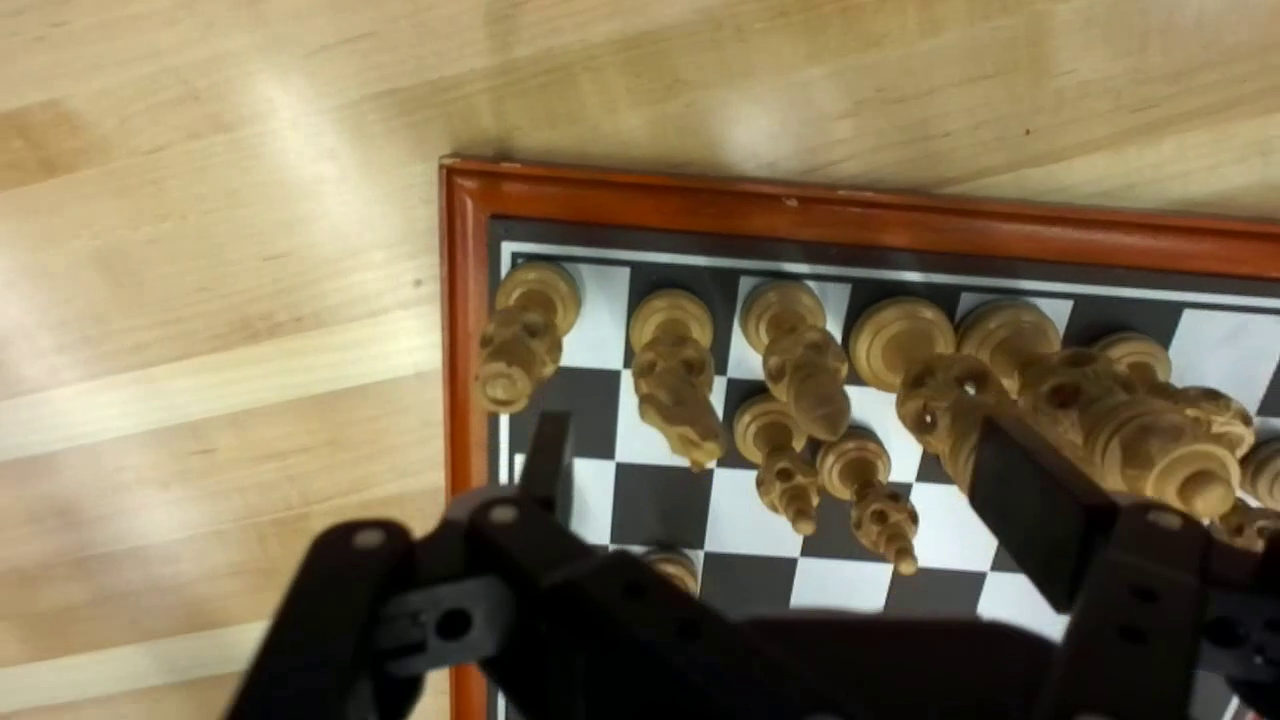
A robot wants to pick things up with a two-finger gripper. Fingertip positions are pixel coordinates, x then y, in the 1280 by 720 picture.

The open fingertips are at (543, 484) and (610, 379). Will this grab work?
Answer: No

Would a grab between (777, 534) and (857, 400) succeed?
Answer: No

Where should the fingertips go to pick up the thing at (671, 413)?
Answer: [[649, 451], [705, 325]]

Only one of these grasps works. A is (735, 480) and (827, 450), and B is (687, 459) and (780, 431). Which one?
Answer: A

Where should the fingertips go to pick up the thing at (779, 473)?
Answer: [[724, 505], [838, 429]]

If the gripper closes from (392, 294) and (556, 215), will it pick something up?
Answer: No

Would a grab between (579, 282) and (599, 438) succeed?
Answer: No

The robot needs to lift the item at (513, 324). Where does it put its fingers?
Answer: [[453, 327], [594, 354]]

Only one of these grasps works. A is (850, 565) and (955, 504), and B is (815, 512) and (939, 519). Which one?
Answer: B

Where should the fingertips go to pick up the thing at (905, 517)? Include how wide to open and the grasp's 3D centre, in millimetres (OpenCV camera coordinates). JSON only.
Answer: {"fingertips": [[845, 566], [909, 448]], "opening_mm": 50, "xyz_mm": [80, 51, 252]}

